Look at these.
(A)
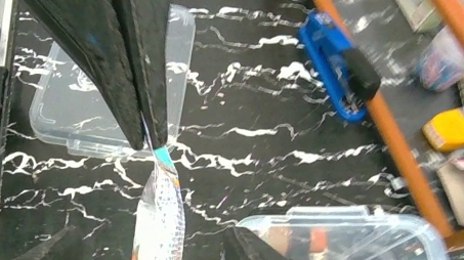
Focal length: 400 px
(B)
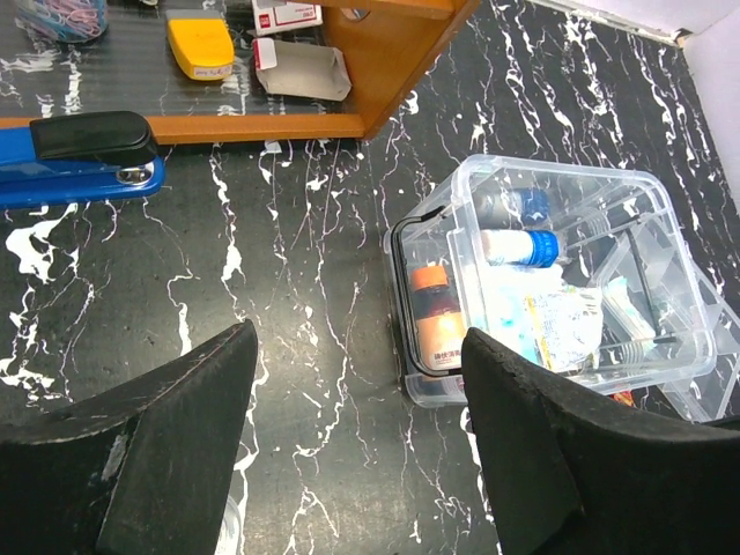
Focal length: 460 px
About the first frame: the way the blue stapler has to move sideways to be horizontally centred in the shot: left.
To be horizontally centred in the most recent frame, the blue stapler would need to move right.
